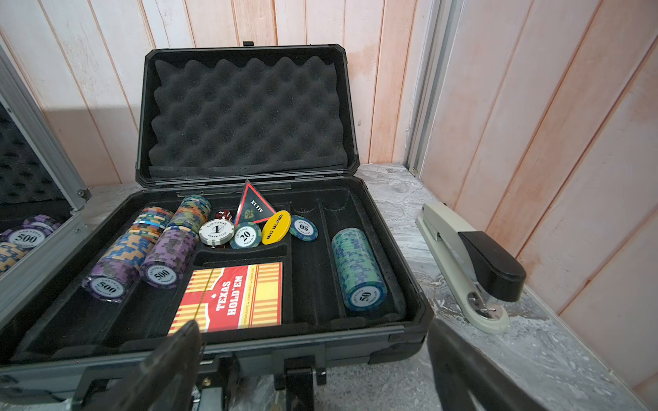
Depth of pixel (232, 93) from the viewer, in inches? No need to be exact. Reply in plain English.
Depth: 15 in.
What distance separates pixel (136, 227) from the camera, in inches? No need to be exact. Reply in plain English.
Estimated at 11 in.
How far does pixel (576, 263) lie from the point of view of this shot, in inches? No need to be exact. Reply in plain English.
I'd estimate 10 in.
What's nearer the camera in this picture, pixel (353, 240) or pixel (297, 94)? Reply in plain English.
Pixel (353, 240) is closer.
